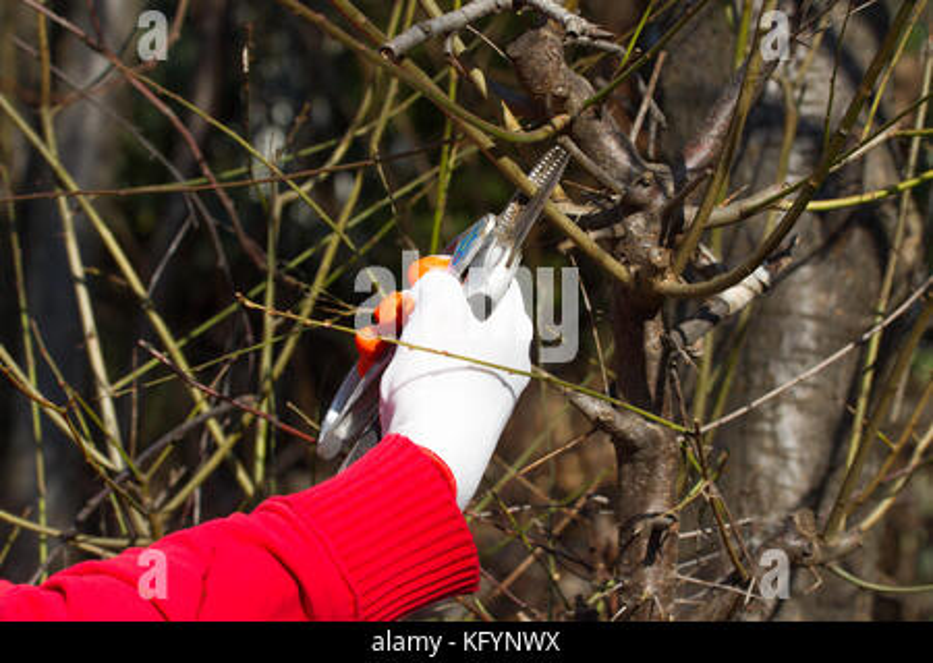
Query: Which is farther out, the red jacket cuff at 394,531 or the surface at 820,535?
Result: The surface at 820,535 is further away.
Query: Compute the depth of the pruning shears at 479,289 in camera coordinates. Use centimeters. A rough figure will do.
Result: About 83 centimeters.
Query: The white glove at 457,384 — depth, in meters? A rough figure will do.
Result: Close to 0.81 meters.
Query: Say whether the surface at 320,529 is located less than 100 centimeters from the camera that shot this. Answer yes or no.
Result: Yes
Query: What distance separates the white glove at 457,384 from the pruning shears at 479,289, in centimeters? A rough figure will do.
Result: I'd say 6 centimeters.
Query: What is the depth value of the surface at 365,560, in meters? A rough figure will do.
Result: About 0.73 meters from the camera.
